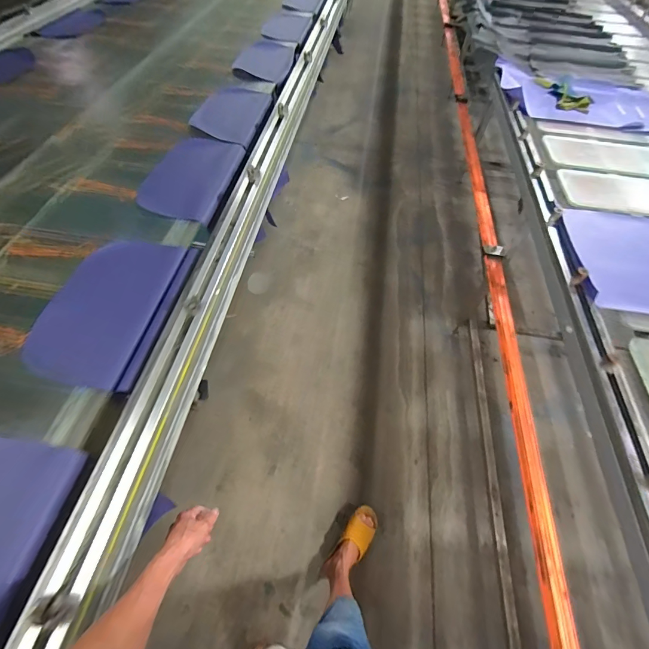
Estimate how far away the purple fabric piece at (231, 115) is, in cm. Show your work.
Endpoints: (199, 107), (255, 134)
Real size ≈ 21.8 cm
Apparent size = √((255 - 199)² + (134 - 107)²) = 62 px
Focal length ≈ 350 px
Depth = focal length · real size / apparent size = 350 · 21.8 / 62 = 123.1 cm
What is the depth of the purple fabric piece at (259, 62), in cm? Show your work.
Endpoints: (240, 53), (291, 67)
Real size ≈ 22.2 cm
Apparent size = √((291 - 240)² + (67 - 53)²) = 53 px
Depth = focal length · real size / apparent size = 350 · 22.2 / 53 = 146.6 cm
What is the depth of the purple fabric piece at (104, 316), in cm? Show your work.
Endpoints: (129, 241), (72, 386)
Real size ≈ 33.9 cm
Apparent size = √((129 - 72)² + (386 - 241)²) = 156 px
Depth = focal length · real size / apparent size = 350 · 33.9 / 156 = 76.1 cm
